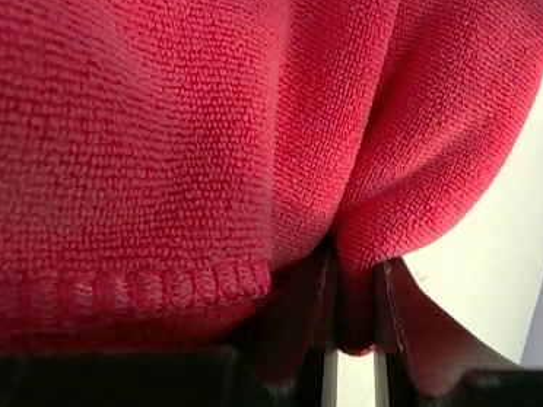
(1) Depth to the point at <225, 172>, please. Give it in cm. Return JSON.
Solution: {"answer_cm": 9.0}
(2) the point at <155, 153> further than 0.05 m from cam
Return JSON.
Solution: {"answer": true}
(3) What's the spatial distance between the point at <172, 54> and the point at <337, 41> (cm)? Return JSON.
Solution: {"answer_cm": 4.4}
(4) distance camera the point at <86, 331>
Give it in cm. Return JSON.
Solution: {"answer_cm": 7.2}
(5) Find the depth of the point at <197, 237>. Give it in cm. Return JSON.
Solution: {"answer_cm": 8.5}
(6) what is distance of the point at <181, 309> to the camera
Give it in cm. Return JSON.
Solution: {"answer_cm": 8.2}
